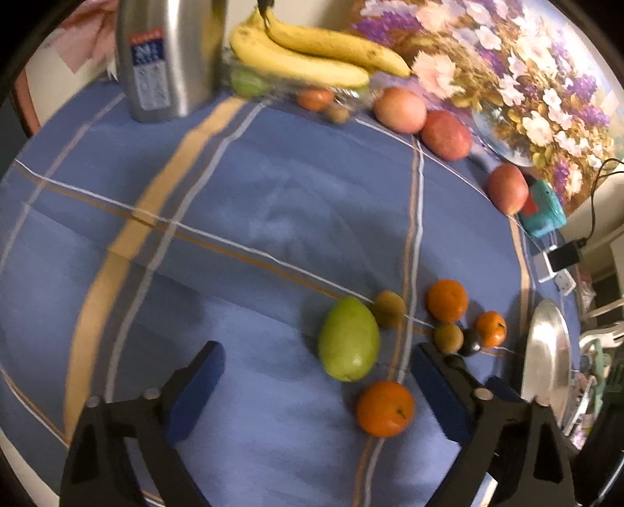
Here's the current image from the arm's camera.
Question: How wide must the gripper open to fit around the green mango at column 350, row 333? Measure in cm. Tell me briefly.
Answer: Width-wise, the green mango at column 350, row 333 comes in at 3.8 cm.

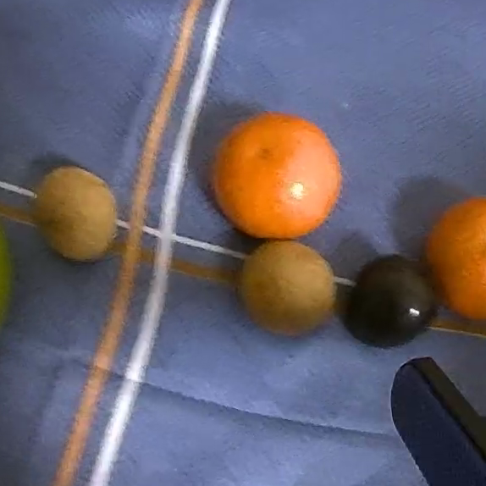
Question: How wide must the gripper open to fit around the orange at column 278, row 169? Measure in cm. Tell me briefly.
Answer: Width-wise, the orange at column 278, row 169 comes in at 3.6 cm.

